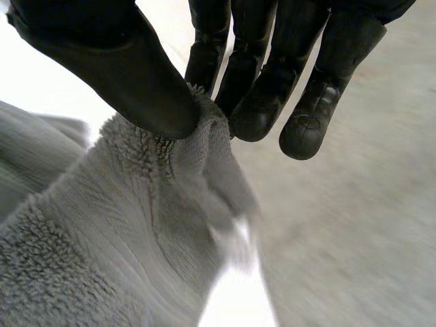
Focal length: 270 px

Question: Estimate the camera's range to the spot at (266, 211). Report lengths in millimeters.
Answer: 648

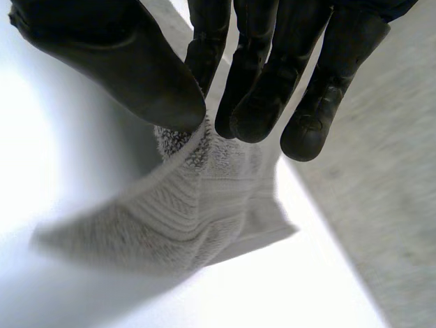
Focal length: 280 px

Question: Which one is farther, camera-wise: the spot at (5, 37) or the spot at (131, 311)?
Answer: spot at (5, 37)

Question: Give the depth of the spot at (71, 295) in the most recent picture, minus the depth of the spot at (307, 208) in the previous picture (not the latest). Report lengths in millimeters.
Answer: -275

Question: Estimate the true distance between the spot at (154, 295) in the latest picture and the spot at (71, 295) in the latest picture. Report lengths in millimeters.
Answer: 107

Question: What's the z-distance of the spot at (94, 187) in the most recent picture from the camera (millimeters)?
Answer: 404

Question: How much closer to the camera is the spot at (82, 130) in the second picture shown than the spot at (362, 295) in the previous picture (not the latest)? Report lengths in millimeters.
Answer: 69

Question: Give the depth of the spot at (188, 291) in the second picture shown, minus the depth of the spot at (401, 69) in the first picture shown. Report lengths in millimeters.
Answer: -175

